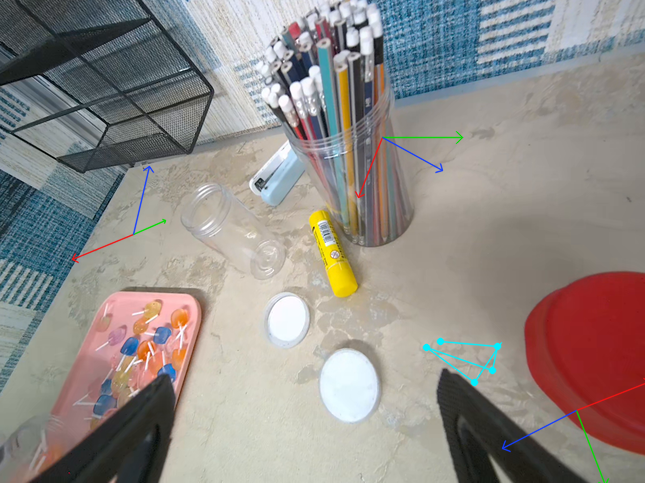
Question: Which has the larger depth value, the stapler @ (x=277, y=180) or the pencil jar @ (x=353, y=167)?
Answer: the stapler

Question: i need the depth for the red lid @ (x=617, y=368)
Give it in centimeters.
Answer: 12.3 centimetres

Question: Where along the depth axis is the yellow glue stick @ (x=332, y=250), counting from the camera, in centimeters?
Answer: 29.1 centimetres

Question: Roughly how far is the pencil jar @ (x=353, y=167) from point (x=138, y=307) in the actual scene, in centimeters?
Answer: 37.5 centimetres

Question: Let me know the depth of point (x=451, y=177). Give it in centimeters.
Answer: 30.4 centimetres

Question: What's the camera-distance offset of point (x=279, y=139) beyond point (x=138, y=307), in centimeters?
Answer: 6.8 centimetres

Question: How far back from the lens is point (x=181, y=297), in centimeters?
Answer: 36.2 centimetres

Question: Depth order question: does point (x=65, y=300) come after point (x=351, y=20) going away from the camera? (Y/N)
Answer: Y

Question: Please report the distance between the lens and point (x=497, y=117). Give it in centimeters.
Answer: 31.6 centimetres

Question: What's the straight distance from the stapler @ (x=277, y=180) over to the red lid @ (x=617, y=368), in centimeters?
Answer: 33.6 centimetres

